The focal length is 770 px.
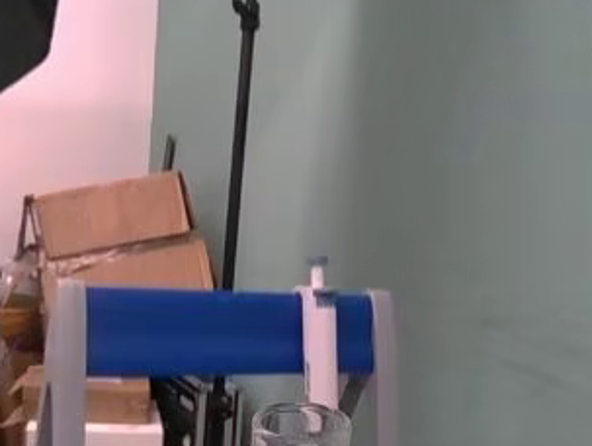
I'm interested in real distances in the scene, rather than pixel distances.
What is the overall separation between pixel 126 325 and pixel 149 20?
2295 mm

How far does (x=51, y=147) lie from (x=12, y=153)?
13.2cm

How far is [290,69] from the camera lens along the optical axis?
1654 millimetres

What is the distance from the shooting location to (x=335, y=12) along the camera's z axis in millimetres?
1482

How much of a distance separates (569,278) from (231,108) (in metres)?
1.244

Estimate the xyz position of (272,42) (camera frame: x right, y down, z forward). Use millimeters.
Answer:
(-55, -400, 1738)

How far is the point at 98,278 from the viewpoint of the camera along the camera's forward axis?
174.2 centimetres

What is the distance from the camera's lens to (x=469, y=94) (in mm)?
1103

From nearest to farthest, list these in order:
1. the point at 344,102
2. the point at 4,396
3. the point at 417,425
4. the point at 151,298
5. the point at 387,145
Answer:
the point at 151,298, the point at 417,425, the point at 387,145, the point at 344,102, the point at 4,396

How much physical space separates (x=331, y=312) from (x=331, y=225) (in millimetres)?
818

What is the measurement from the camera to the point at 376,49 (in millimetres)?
1341

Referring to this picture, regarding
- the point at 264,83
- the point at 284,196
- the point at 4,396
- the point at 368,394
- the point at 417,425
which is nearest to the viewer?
the point at 368,394

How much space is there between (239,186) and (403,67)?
33.8 centimetres

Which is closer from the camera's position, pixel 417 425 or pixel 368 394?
pixel 368 394

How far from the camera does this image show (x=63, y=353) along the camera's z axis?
1.795 ft

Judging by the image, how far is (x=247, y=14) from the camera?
110.3 cm

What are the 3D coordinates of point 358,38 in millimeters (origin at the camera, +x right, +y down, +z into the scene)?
(108, -325, 1392)

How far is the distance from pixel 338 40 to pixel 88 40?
1.440 m

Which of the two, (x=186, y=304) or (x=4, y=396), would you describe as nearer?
(x=186, y=304)

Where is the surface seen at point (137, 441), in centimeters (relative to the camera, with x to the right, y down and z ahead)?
(-35.7, 49.2, 169.1)

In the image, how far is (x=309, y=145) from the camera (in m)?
1.548

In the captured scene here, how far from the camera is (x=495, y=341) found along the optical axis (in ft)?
3.362
